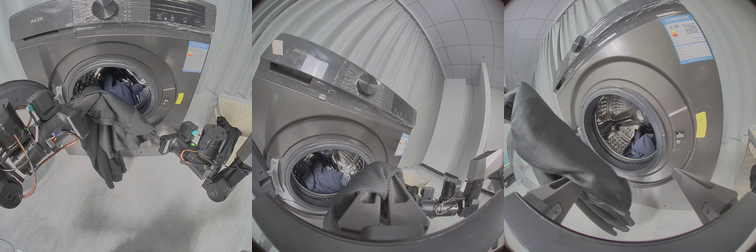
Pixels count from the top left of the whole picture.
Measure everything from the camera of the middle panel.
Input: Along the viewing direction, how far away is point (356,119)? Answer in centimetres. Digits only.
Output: 22.9
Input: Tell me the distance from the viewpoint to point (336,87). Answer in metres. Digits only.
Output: 0.173
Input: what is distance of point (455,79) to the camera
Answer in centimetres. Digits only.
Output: 195.4
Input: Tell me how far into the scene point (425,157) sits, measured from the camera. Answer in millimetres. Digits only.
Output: 2153
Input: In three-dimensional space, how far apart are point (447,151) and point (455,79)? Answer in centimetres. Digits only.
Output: 235.2
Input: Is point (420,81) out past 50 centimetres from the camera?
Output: Yes.
